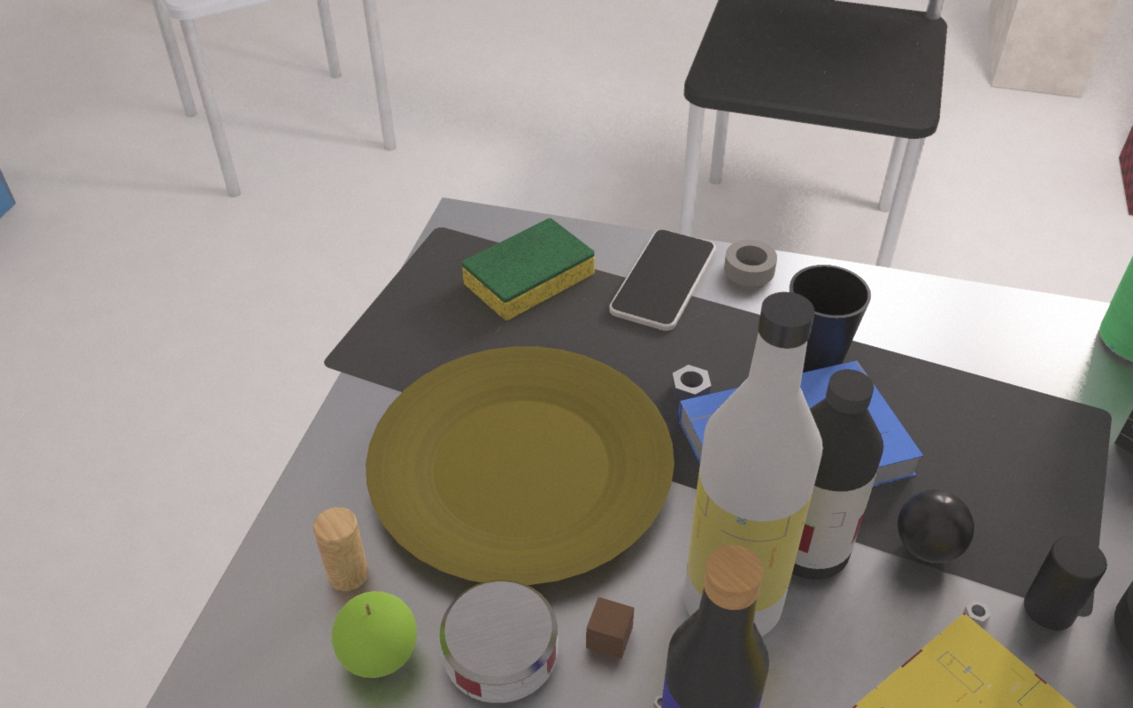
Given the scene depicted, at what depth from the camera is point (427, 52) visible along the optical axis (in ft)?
9.431

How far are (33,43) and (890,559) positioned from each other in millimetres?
2882

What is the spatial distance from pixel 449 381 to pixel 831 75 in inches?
47.73

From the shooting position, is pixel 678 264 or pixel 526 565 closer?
pixel 526 565

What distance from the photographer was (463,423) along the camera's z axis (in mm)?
944

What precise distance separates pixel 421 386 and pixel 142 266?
1.514 m

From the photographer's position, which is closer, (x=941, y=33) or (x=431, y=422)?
(x=431, y=422)

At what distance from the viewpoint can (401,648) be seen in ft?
2.458

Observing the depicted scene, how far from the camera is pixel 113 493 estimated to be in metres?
1.821

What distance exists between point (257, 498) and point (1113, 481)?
1.352 m

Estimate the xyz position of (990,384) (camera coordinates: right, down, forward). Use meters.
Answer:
(0.389, 0.028, 0.979)

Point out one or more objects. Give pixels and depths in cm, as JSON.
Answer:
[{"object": "bottle", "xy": [759, 462], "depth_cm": 65.8}]

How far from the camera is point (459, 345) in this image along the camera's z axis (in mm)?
1019

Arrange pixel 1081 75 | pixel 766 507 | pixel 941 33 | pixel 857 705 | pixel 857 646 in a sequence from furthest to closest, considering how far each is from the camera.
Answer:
pixel 1081 75 > pixel 941 33 > pixel 857 646 > pixel 857 705 > pixel 766 507

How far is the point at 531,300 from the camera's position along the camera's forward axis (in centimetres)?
104.8

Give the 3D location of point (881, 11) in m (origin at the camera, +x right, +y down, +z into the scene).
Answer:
(0.609, -0.662, 2.061)

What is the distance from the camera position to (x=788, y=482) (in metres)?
0.664

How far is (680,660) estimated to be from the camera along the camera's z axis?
0.619 meters
